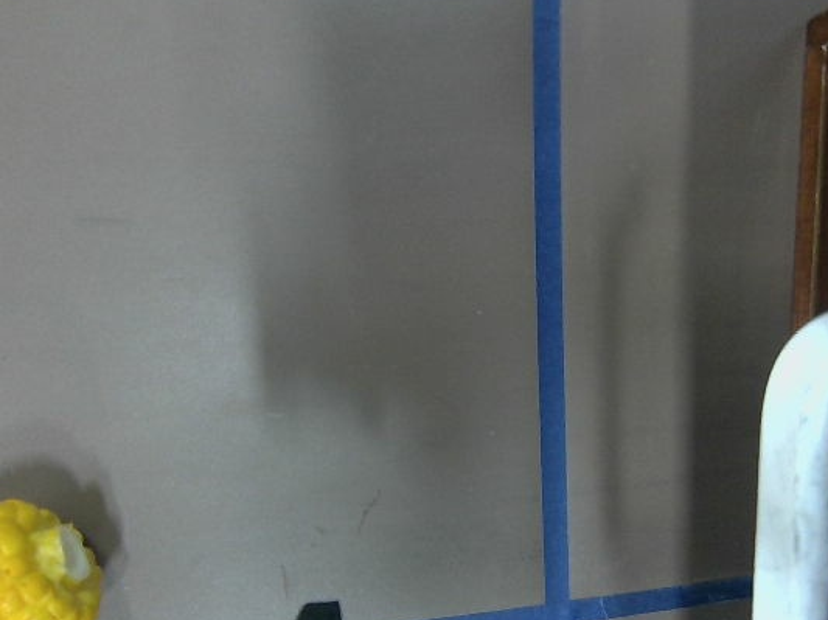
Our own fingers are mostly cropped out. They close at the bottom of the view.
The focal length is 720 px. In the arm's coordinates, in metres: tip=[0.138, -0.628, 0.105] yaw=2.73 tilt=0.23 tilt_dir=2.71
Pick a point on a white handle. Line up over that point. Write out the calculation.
White handle: at (827, 359)
Going straight down, the gripper lands at: (470, 479)
Error right in the picture ≈ 0.048 m
Error up in the picture ≈ 0.057 m
Picture right, in the arm's axes = (cos(yaw), sin(yaw)) = (cos(2.73), sin(2.73)) = (-0.916, 0.400)
Picture up, in the arm's axes = (-sin(yaw), cos(yaw)) = (-0.400, -0.916)
Move = error right × picture right + error up × picture up = 0.048 × (-0.916, 0.400) + 0.057 × (-0.400, -0.916) = (-0.067, -0.033) m
Target = tip + move = (0.138, -0.628) + (-0.067, -0.033) = (0.071, -0.661) m
Distance to move = √((-0.067)² + (-0.033)²) = 0.075 m
Lined up already (within 0.02 m)? 0.075 ≥ 0.02, so no
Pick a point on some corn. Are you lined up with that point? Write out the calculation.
Corn: at (50, 574)
Going straight down, the gripper lands at: (470, 479)
Error right in the picture ≈ -0.129 m
Error up in the picture ≈ -0.007 m
Picture right, in the arm's axes = (cos(yaw), sin(yaw)) = (cos(2.73), sin(2.73)) = (-0.916, 0.400)
Picture up, in the arm's axes = (-sin(yaw), cos(yaw)) = (-0.400, -0.916)
Move = error right × picture right + error up × picture up = -0.129 × (-0.916, 0.400) + (-0.007) × (-0.400, -0.916) = (0.121, -0.045) m
Target = tip + move = (0.138, -0.628) + (0.121, -0.045) = (0.259, -0.673) m
Distance to move = √(0.121² + (-0.045)²) = 0.129 m
Lined up (within 0.02 m)? 0.129 ≥ 0.02, so no
